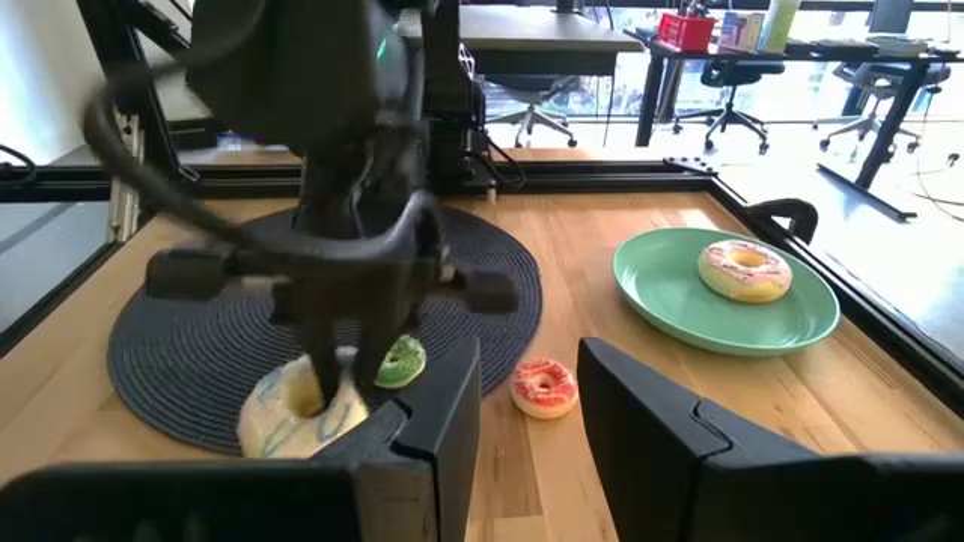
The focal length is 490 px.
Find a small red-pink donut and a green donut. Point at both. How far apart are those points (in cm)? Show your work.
Small red-pink donut: at (544, 383), depth ≈ 35.9 cm
Green donut: at (402, 366), depth ≈ 36.4 cm
Gap in the image plane ≈ 10.5 cm
Depth gap = 36.4 - 35.9 = 0.5 cm
Straight-line distance = sqrt(gap in the image plane^2 + depth gap^2) = sqrt(10.5^2 + 0.5^2) = 10.5 cm
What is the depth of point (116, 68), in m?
0.531
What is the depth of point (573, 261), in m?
0.526
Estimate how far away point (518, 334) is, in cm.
41.8
